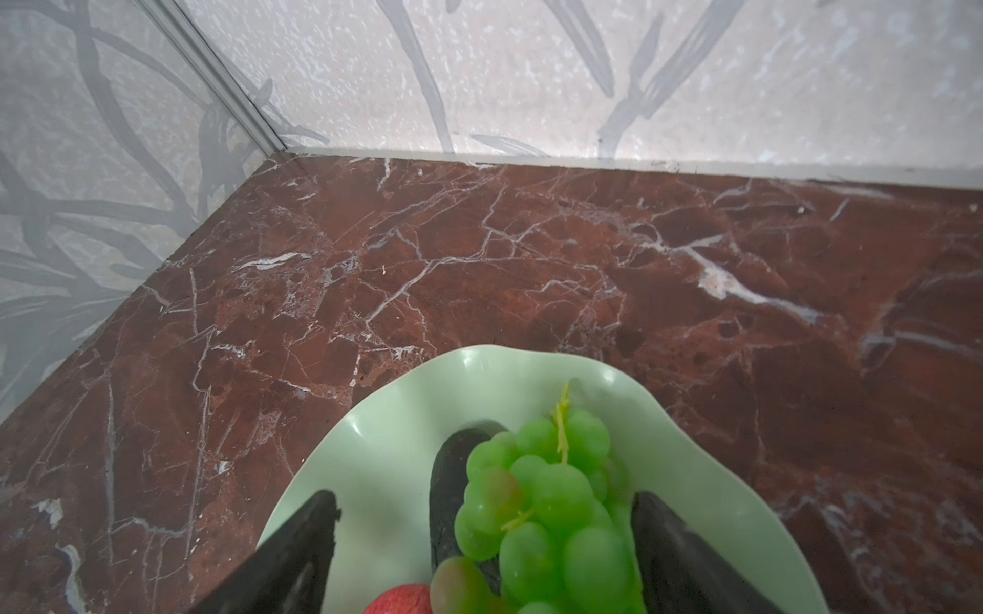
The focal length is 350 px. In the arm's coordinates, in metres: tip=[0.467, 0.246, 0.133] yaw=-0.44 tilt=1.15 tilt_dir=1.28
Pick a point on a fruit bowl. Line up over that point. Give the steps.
Fruit bowl: at (370, 461)
Where the gripper would land: (498, 520)
Offset right in the picture ≈ -0.085 m
Offset up in the picture ≈ 0.036 m
Picture right, in the arm's axes = (cos(yaw), sin(yaw)) = (cos(-0.44), sin(-0.44)) = (0.905, -0.426)
Picture up, in the arm's axes = (-sin(yaw), cos(yaw)) = (0.426, 0.905)
Move = offset right × picture right + offset up × picture up = -0.085 × (0.905, -0.426) + 0.036 × (0.426, 0.905) = (-0.062, 0.069) m
New position = tip + move = (0.467, 0.246) + (-0.062, 0.069) = (0.405, 0.315) m
Length of the move = √((-0.062)² + 0.069²) = 0.093 m
Lined up to begin with (within 0.02 m)? 0.093 ≥ 0.02, so no
